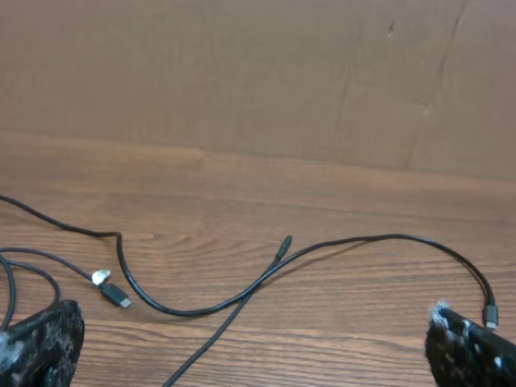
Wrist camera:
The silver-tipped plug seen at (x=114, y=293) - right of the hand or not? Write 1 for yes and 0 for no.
0
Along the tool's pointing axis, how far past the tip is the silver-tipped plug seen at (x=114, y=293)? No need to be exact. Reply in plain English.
The silver-tipped plug seen at (x=114, y=293): 17 centimetres.
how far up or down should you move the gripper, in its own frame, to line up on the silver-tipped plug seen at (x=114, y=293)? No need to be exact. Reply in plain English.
Move 14 centimetres down.
